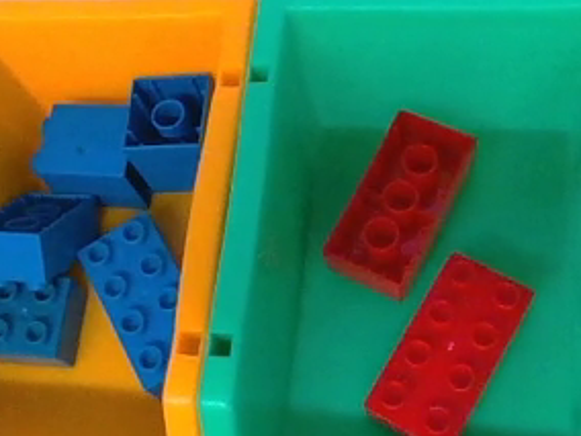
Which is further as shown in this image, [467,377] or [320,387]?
[320,387]

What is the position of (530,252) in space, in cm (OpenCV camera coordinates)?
(8.8, 1.3, 29.7)

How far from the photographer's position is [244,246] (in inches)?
9.25

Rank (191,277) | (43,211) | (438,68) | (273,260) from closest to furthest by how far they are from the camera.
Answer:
(191,277), (273,260), (438,68), (43,211)

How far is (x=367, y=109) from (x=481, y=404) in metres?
0.118

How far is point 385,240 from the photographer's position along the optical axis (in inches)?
11.43

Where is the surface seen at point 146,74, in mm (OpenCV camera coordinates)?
(-56, -56, 309)

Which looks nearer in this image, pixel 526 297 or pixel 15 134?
pixel 526 297

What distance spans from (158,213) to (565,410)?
0.173 m

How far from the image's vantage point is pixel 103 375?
308 mm

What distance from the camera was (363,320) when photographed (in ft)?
0.977

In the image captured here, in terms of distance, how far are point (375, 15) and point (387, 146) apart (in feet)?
0.182

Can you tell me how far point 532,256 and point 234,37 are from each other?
0.442 feet

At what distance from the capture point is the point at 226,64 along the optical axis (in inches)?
10.34

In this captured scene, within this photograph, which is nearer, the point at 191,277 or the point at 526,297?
the point at 191,277

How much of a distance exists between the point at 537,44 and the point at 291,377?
0.471 feet

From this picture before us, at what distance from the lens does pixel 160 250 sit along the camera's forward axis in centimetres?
30.3

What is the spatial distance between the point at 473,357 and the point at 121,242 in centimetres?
13.7

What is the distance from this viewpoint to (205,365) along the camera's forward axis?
0.732ft

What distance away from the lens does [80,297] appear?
314 mm

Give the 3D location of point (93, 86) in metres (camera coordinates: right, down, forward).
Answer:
(-0.080, -0.053, 0.321)

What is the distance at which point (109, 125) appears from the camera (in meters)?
0.313

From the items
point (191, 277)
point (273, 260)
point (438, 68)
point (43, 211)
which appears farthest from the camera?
point (43, 211)
